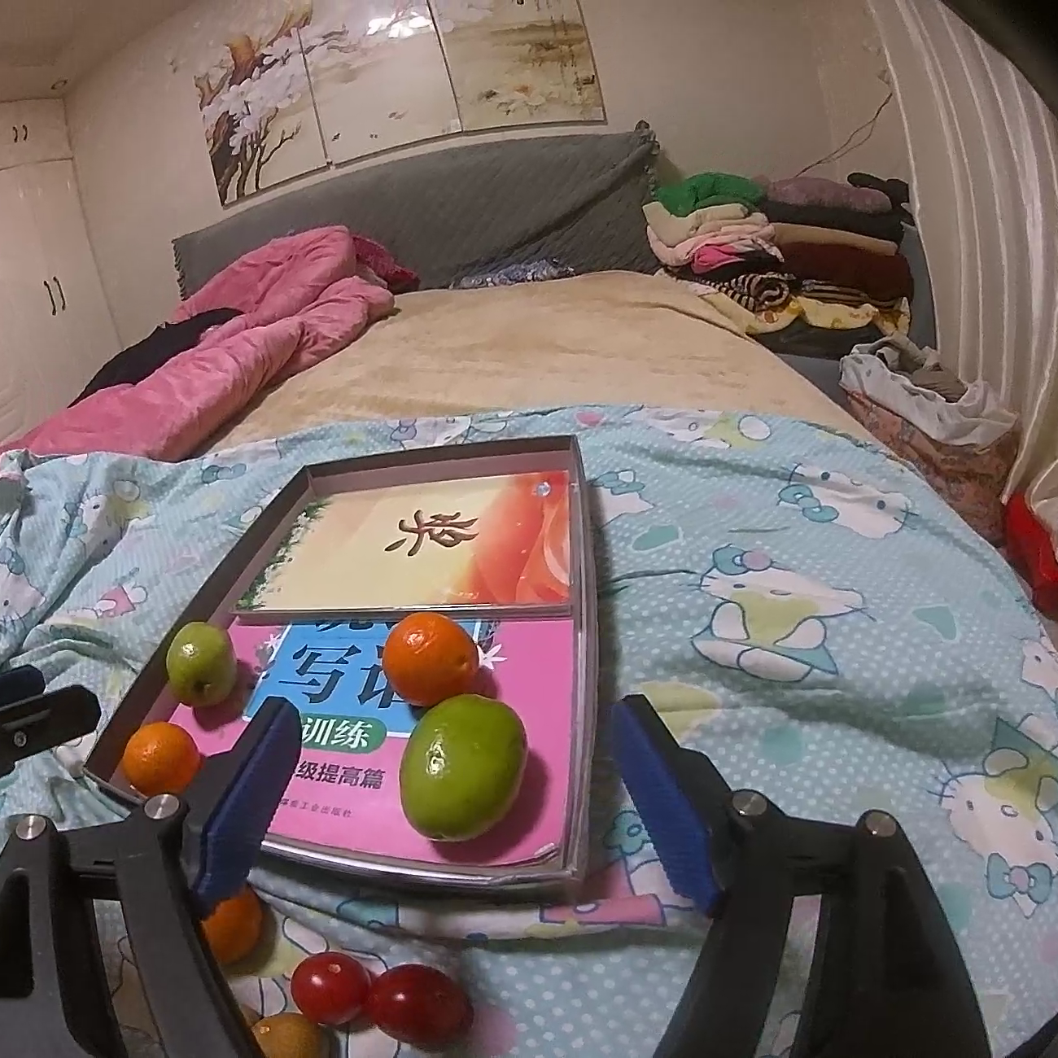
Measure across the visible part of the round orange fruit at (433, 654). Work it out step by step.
Actual size ≈ 3.9 cm
Edge pixels: (385, 674), (472, 640)
Apparent size = √((472 − 385)² + (674 − 640)²) = 93 px
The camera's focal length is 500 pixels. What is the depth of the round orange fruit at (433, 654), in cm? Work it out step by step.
Depth = focal length × actual size / apparent size = 500 × 3.9 / 93 = 21.0 cm
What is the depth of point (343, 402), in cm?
61.2
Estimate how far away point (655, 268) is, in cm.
152.6
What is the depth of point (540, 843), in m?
0.151
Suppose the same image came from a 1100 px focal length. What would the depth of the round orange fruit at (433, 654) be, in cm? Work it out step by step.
Depth = focal length × actual size / apparent size = 1100 × 3.9 / 93 = 46.1 cm
